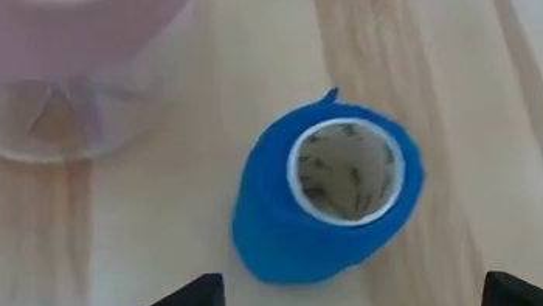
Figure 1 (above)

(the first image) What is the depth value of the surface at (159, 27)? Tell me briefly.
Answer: Approximately 11.2 cm.
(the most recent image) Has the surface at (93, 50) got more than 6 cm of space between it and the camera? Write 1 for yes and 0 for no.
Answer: 1
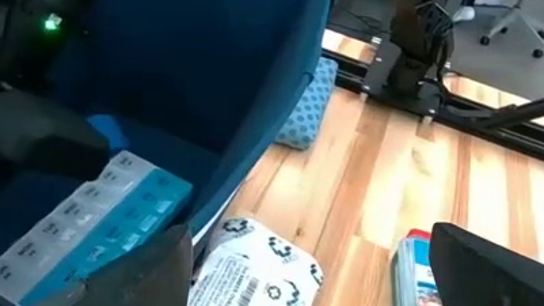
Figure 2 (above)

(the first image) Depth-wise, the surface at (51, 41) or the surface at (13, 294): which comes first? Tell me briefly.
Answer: That would be the surface at (51, 41).
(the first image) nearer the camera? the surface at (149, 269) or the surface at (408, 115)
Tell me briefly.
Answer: The closer one is the surface at (149, 269).
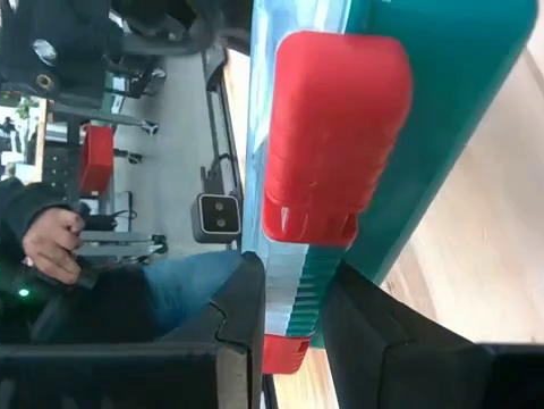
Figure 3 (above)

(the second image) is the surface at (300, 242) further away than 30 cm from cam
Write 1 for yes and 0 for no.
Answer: 1
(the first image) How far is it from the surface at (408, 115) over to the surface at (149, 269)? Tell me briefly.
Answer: The distance is about 11.8 cm.
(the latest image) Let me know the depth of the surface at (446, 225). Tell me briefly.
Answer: Roughly 22.0 cm from the viewpoint.
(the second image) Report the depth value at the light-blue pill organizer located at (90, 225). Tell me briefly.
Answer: It's roughly 40.1 cm from the lens.
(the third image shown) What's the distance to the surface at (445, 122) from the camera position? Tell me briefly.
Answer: Approximately 6.6 cm.
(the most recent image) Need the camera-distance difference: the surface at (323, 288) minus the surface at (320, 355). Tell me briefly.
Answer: That's about -20.8 cm.
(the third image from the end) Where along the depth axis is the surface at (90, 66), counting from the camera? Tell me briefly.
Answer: I'd estimate 11.1 cm.
